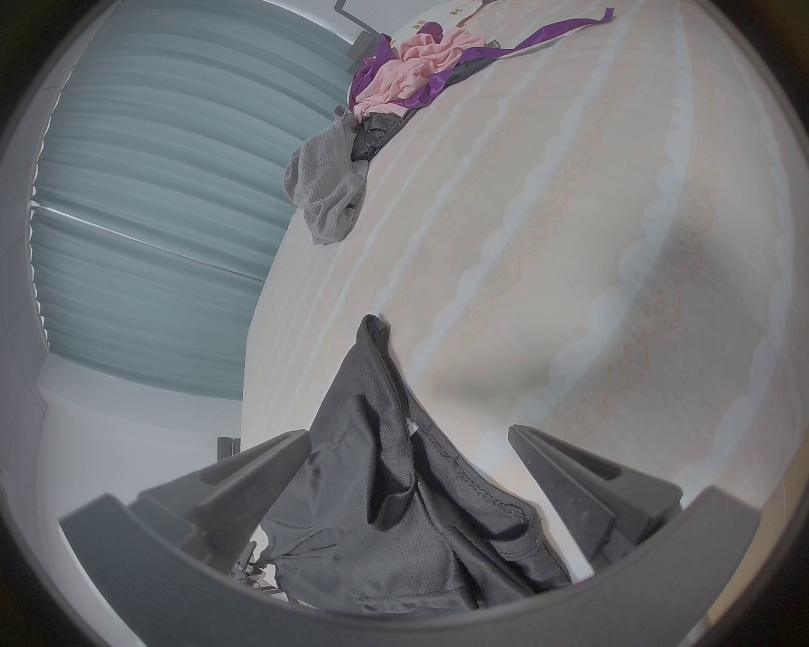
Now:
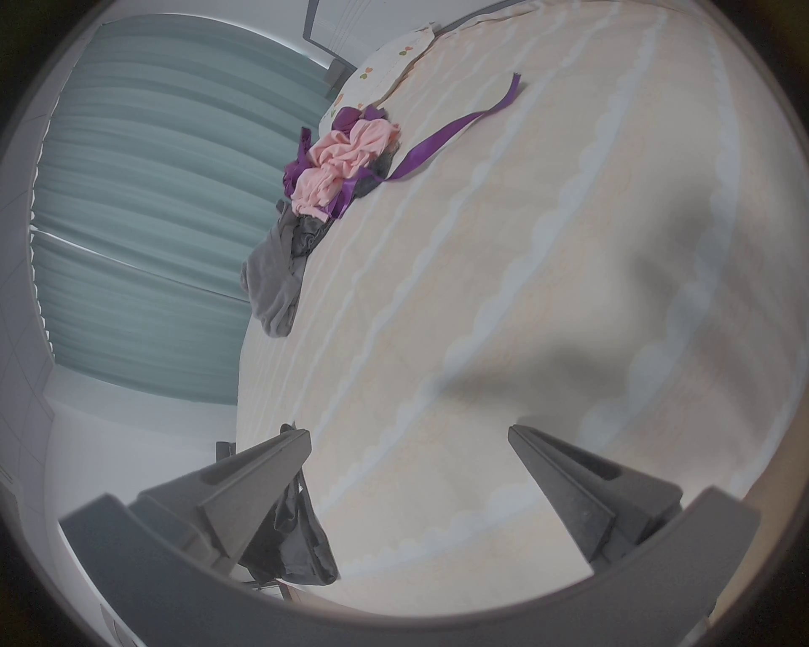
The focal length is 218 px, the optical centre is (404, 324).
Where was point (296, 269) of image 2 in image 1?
[358, 169]
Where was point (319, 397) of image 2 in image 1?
[466, 226]
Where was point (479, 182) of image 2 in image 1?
out of view
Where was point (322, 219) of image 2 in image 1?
[399, 113]
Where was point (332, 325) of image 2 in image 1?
[470, 151]
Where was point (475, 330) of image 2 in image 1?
out of view
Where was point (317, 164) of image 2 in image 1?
[402, 59]
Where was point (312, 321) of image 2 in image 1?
[413, 178]
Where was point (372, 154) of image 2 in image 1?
[472, 49]
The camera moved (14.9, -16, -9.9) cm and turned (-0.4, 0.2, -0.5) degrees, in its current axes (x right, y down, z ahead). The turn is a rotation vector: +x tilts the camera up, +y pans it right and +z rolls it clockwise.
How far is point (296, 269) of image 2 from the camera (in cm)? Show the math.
Same point in image 1: (358, 169)
Lens distortion: too large to triangulate
Depth by eye ~ 42.9 cm
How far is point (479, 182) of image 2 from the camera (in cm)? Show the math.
Same point in image 1: out of view, so can't triangulate
Depth by eye ~ 13.7 cm
